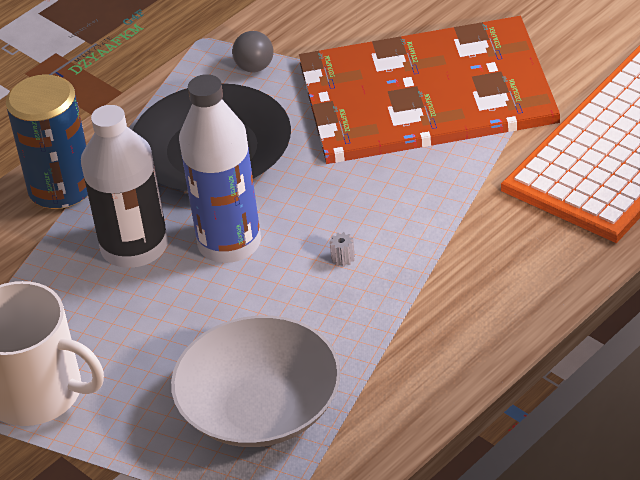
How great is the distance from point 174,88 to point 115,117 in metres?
0.282

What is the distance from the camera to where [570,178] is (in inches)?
76.28

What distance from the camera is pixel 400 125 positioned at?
201.8 cm

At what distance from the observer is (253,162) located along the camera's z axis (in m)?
2.004

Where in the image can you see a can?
(48, 140)

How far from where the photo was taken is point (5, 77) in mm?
3285

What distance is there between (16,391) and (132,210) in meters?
0.215

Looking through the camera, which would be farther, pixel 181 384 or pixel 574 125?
pixel 574 125

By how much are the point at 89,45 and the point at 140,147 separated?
1.505m

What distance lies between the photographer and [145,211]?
6.179 feet

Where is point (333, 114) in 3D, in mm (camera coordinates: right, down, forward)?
(13, -125, 2038)

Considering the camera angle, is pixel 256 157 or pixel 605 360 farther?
pixel 256 157

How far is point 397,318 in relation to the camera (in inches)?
72.73

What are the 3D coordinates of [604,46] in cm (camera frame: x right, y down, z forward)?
(29.3, -19.9, 210.0)

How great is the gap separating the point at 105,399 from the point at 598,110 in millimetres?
571

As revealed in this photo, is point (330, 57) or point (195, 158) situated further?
point (330, 57)

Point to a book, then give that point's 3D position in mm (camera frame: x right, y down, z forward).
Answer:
(427, 89), at (108, -152, 2054)

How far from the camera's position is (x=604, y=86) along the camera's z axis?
6.672ft

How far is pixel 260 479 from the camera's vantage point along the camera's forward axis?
172.6 cm
